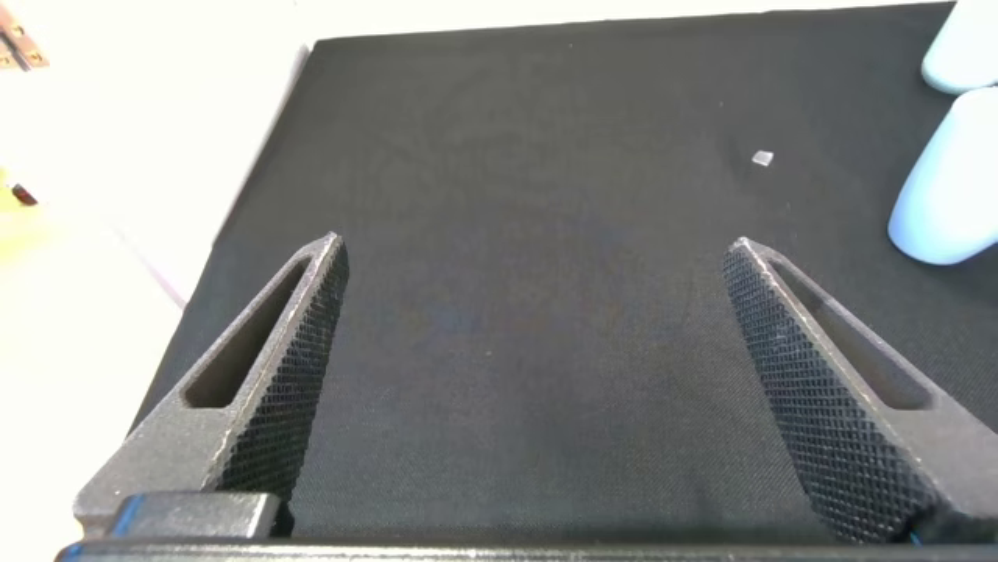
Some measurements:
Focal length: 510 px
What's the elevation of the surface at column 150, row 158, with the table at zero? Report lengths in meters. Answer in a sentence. It's 0.066 m up.
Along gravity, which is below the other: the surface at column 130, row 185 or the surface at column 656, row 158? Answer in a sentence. It's the surface at column 656, row 158.
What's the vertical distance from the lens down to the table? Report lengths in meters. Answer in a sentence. It's 0.303 m up.
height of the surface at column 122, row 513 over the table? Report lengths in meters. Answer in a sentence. It's 0.240 m up.
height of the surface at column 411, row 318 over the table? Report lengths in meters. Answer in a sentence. Its height is 0.000 m.
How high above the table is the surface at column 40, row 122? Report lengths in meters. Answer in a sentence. Its height is 0.127 m.
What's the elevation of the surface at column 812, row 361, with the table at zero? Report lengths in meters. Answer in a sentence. Its height is 0.221 m.
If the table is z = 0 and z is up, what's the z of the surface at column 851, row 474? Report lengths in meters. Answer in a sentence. It's 0.219 m up.
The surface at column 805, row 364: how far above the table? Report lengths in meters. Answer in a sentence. Its height is 0.218 m.
